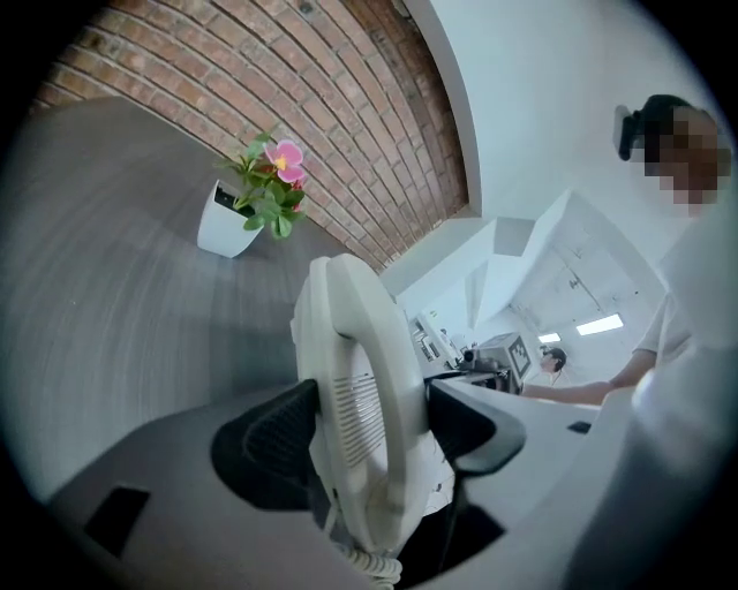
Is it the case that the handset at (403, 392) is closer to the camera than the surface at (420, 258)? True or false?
true
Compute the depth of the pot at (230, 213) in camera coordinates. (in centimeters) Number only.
14.5
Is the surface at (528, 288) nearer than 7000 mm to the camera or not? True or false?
true
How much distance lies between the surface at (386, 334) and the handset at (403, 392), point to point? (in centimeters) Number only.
3.6
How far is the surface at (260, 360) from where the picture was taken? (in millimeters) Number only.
156
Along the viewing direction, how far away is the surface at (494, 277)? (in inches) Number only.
63.7
